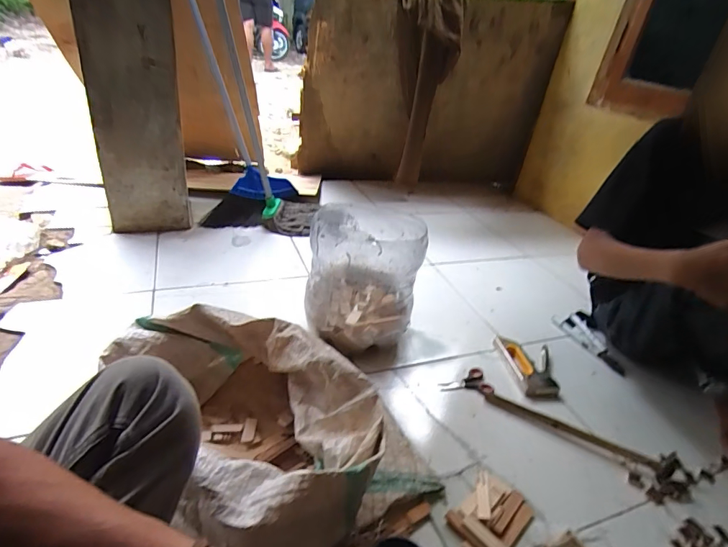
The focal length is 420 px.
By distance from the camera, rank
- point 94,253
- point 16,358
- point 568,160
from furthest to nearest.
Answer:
point 568,160 → point 94,253 → point 16,358

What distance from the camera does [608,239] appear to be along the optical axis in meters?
0.835

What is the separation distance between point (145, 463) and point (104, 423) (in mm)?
54

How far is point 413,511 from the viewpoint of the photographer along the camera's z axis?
0.632 metres

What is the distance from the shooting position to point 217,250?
1266 millimetres

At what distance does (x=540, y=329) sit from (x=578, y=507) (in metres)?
0.464

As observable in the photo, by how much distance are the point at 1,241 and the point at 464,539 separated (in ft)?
4.368

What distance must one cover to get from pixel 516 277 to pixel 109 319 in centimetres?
109.6

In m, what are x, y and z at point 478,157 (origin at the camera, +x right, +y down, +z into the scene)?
(0.518, -0.525, 1.905)

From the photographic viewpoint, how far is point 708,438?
0.820 meters

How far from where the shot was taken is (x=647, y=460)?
2.450ft

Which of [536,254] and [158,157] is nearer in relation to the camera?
[158,157]

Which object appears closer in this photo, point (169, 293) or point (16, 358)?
point (16, 358)

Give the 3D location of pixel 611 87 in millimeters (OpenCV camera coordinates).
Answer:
(899, -675, 1531)

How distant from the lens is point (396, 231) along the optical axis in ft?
3.114

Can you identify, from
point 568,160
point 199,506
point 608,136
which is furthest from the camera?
point 568,160

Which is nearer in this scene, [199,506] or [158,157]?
[199,506]

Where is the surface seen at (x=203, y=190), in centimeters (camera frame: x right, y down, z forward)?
(-57.7, -29.8, 151.5)

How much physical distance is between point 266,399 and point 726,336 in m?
0.872

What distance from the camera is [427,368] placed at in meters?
0.927

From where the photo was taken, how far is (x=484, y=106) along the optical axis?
169.5 centimetres

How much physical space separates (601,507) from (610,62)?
1493 mm

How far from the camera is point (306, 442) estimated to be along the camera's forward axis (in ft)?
1.981
